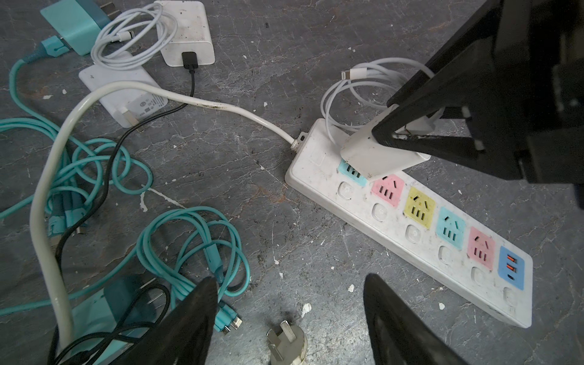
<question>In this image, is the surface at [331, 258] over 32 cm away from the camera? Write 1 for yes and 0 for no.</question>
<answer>0</answer>
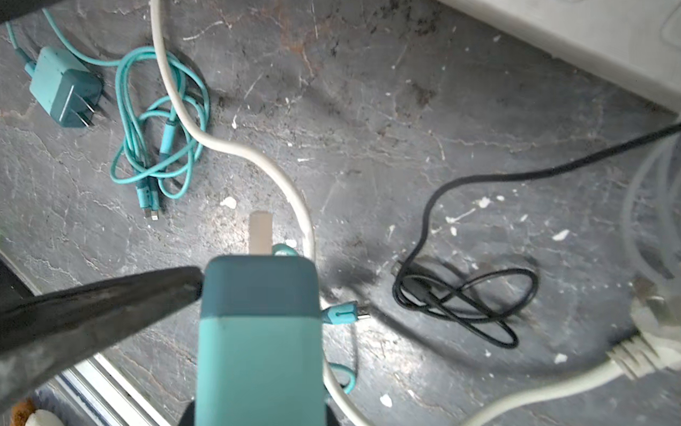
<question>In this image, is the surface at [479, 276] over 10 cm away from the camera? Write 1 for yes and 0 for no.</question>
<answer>1</answer>
